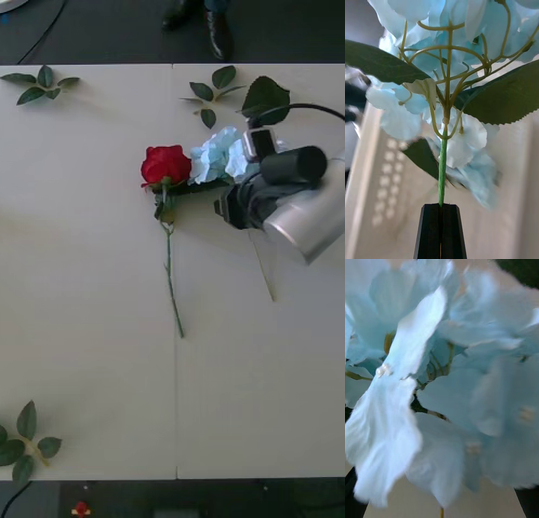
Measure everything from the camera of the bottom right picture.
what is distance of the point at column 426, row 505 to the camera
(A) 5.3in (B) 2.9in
(A)
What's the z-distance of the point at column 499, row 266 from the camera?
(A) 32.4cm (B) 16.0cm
(B)
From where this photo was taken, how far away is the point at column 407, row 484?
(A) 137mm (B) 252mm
(A)
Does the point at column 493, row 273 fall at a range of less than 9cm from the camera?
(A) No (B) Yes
(A)
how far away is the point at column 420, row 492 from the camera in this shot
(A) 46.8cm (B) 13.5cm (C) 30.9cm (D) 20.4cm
(B)
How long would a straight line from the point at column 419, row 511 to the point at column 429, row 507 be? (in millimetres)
8mm
